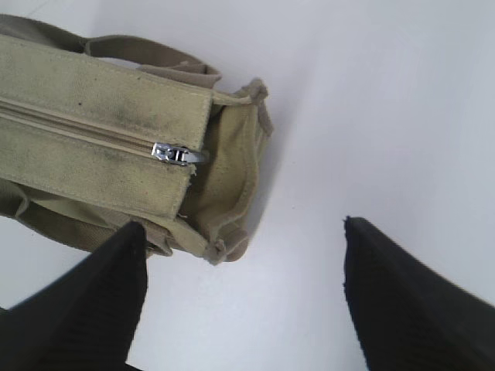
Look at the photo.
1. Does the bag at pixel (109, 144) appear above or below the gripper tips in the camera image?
Above
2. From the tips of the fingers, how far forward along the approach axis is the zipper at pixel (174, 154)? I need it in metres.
0.124 m
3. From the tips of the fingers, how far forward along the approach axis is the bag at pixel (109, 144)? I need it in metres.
0.132 m
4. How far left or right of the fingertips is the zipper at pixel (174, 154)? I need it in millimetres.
Left: 43 mm
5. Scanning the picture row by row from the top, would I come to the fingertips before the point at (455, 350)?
Yes
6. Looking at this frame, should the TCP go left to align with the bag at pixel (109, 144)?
Yes
